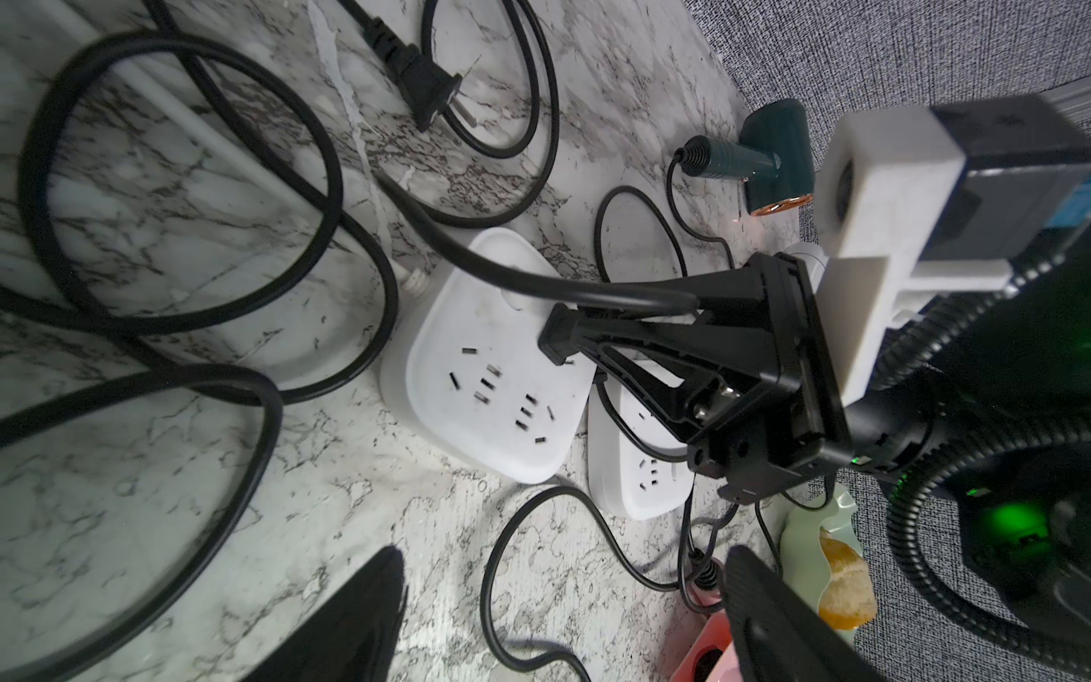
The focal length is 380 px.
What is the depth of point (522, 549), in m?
0.206
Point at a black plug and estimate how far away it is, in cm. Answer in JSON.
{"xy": [426, 83], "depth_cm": 16.8}
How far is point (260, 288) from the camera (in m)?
0.124
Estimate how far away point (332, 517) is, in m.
0.144
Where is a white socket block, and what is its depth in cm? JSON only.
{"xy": [471, 385], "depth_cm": 15.6}
